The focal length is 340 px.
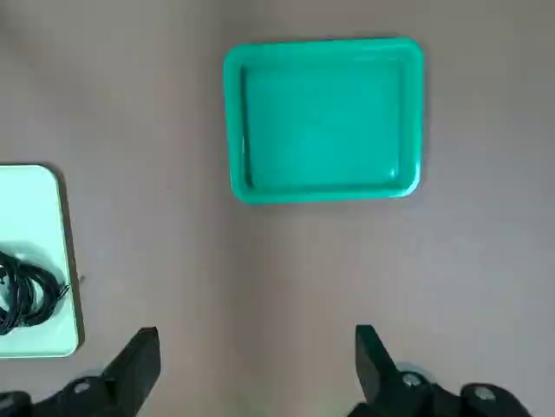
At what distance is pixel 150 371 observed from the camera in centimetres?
13.1

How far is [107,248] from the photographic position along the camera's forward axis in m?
0.636

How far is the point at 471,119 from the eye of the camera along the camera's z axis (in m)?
0.590

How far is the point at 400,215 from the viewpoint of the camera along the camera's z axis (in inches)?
24.51

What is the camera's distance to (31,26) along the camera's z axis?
1.851 feet

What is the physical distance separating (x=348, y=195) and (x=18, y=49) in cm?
61.9

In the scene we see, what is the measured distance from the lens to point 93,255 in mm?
639

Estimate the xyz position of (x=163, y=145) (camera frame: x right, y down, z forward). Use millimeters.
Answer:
(-206, -115, 600)

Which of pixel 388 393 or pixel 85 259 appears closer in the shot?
pixel 388 393

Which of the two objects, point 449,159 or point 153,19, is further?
point 449,159

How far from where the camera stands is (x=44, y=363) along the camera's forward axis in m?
0.680

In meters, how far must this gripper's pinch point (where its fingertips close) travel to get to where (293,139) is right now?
0.478

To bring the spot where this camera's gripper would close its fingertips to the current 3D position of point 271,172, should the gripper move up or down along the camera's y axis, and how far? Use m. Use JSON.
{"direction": "up", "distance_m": 0.122}

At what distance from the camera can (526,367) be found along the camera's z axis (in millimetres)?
680

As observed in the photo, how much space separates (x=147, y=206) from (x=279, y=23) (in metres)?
0.397

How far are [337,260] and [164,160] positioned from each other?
1.213ft

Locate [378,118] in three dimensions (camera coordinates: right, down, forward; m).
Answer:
(0.176, -0.161, 0.591)

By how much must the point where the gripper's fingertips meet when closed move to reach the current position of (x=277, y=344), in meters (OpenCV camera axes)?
(0.005, 0.214, 0.515)

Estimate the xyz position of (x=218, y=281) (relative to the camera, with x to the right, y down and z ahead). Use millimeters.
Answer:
(-117, 138, 647)

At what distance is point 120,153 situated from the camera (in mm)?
603

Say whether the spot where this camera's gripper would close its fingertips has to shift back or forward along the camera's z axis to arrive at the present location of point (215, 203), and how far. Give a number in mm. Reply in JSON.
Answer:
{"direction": "forward", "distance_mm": 464}

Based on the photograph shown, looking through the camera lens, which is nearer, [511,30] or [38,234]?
[511,30]

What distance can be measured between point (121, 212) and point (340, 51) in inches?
18.92

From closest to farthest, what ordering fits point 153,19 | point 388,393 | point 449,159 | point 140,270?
point 388,393, point 153,19, point 449,159, point 140,270

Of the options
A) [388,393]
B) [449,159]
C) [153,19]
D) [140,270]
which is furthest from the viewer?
[140,270]

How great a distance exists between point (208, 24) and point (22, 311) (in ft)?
2.005

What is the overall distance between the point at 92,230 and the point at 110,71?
290 millimetres
